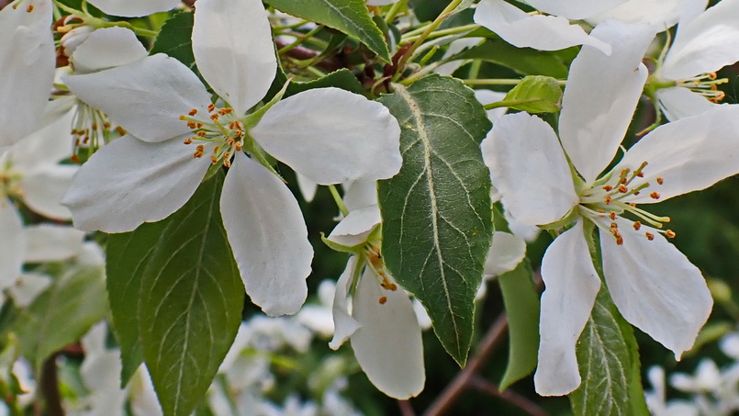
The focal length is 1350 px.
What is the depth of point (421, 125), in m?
0.181
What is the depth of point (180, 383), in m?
0.185
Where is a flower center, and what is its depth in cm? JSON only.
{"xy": [621, 201], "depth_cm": 19.8}
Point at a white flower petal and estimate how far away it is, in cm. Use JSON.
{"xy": [565, 311], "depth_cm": 18.1}
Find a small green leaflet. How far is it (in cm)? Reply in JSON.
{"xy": [439, 205], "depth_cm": 17.4}
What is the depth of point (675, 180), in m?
0.195
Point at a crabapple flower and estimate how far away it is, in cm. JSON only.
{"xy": [614, 200], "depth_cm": 19.8}
